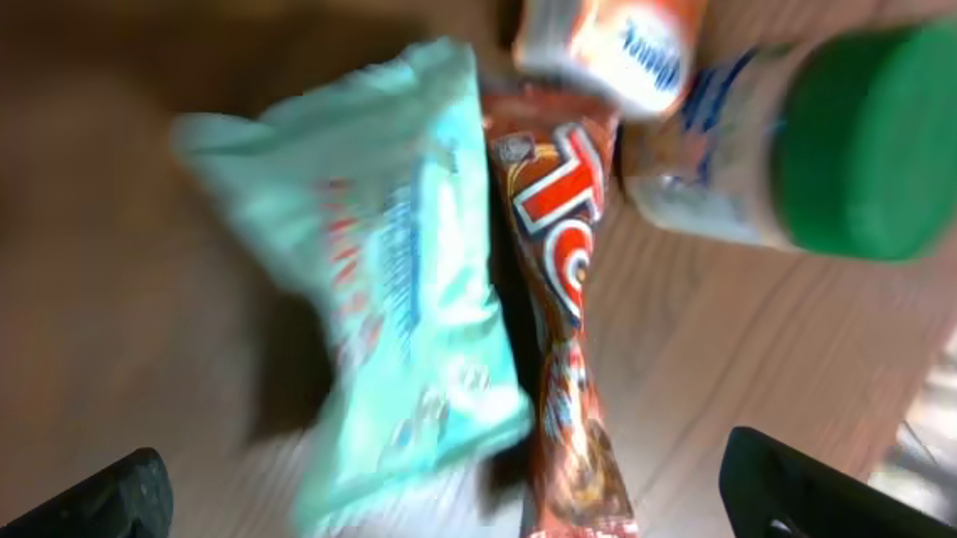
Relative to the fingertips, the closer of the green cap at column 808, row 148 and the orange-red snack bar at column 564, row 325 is the orange-red snack bar.
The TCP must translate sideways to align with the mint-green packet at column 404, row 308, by 0.8 cm left.
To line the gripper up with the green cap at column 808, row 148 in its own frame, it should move 10.4 cm right and 4.4 cm up.
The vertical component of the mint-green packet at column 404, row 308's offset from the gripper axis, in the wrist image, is 0.6 cm up.
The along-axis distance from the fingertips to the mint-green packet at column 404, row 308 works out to 5.9 cm.
